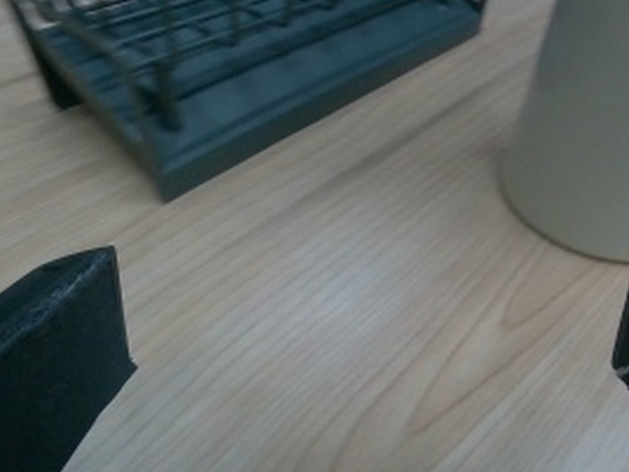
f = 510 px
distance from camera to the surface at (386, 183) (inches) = 8
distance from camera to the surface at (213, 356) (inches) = 6
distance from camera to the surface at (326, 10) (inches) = 10
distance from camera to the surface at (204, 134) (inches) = 8
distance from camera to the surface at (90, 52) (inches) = 8
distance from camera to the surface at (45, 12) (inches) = 8
